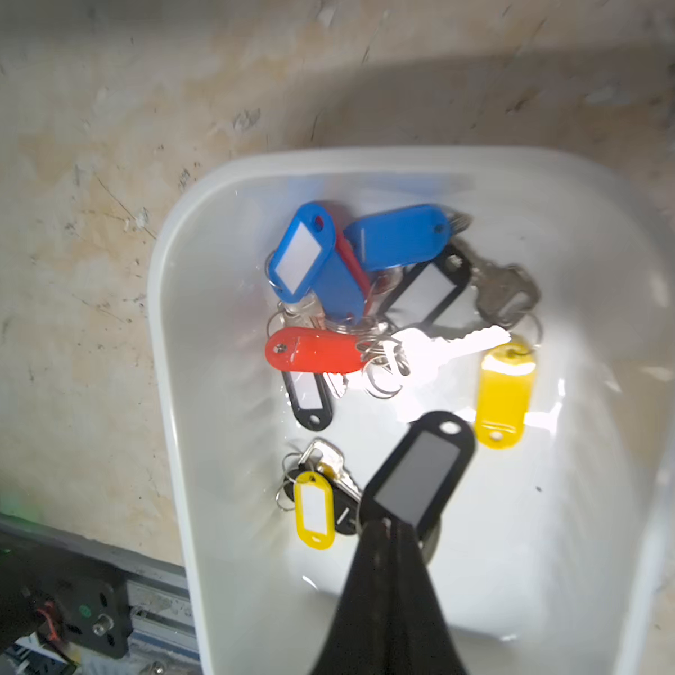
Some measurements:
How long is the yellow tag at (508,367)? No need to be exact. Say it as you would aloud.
two inches
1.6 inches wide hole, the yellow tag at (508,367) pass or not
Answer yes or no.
yes
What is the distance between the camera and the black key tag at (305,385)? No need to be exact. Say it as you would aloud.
seven inches
